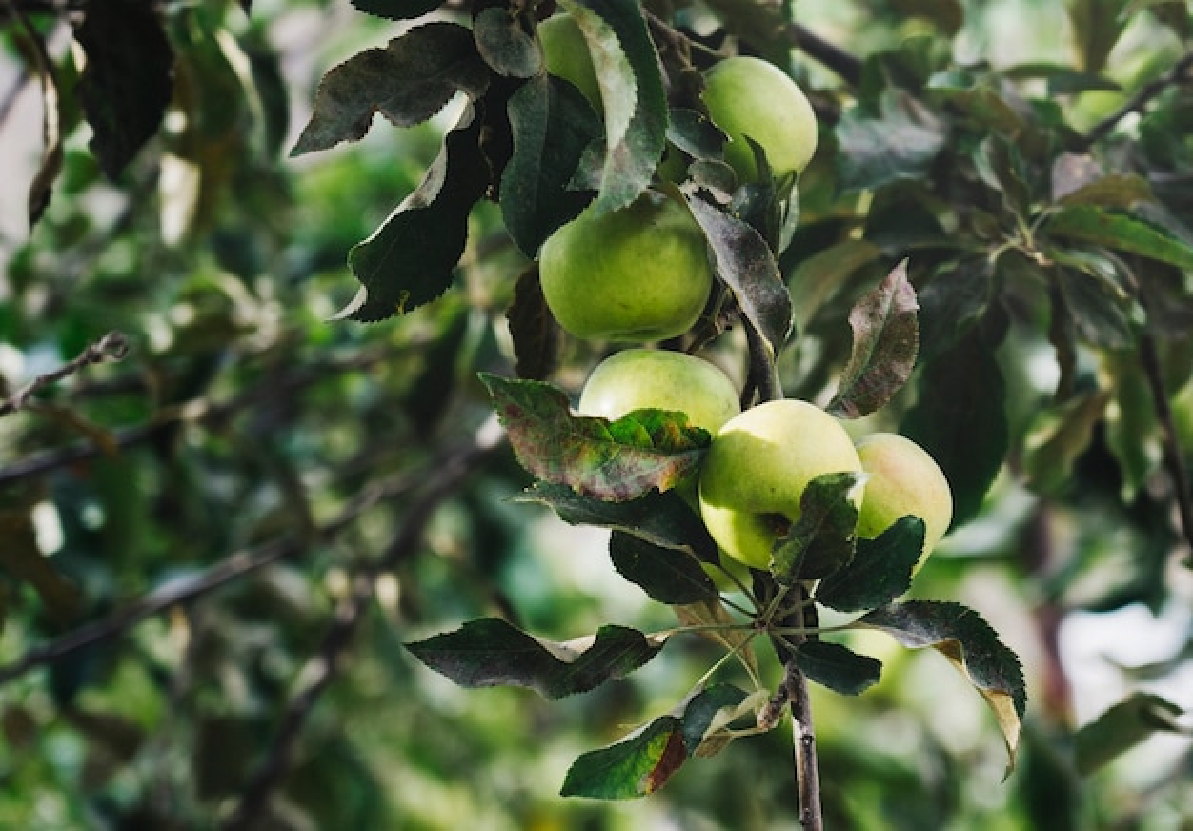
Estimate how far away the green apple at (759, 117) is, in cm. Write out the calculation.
Opposite edges: (751, 56), (751, 181)
Actual size ~ 5.1 cm
Size in the image = 181 - 56 = 125 px
Focal length ~ 3450 px
Depth = focal length * actual size / size in the image = 3450 * 5.1 / 125 = 140.8 cm
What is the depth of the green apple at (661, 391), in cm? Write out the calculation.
Opposite edges: (584, 383), (741, 407)
Actual size ~ 6.1 cm
Size in the image = sqrt((741 - 584)**2 + (407 - 383)**2) = 159 px
Depth = focal length * actual size / size in the image = 3450 * 6.1 / 159 = 132.4 cm
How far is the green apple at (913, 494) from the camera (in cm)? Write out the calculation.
Opposite edges: (914, 442), (915, 573)
Actual size ~ 5.0 cm
Size in the image = sqrt((915 - 914)**2 + (573 - 442)**2) = 131 px
Depth = focal length * actual size / size in the image = 3450 * 5.0 / 131 = 131.7 cm
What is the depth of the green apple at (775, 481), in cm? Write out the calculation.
Opposite edges: (834, 417), (715, 542)
Actual size ~ 6.5 cm
Size in the image = sqrt((834 - 715)**2 + (542 - 417)**2) = 173 px
Depth = focal length * actual size / size in the image = 3450 * 6.5 / 173 = 129.6 cm
